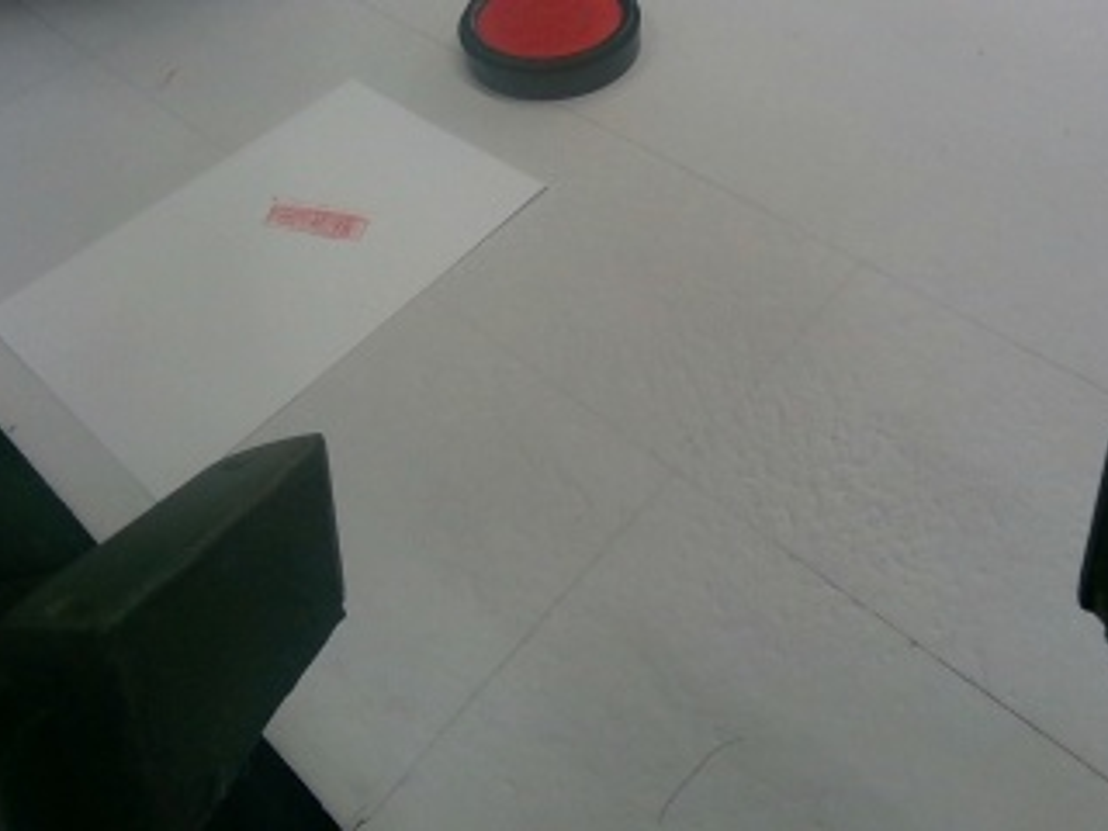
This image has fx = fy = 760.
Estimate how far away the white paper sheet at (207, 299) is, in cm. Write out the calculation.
Actual size ≈ 14.6 cm
Edges: (74, 409), (424, 121)
Size in pixels = sqrt((424 - 74)^2 + (409 - 121)^2) = 453 px
Depth = focal length * actual size / size in pixels = 760 * 14.6 / 453 = 24.5 cm
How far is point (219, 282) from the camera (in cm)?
23.6
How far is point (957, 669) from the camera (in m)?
0.167
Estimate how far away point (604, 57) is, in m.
0.271
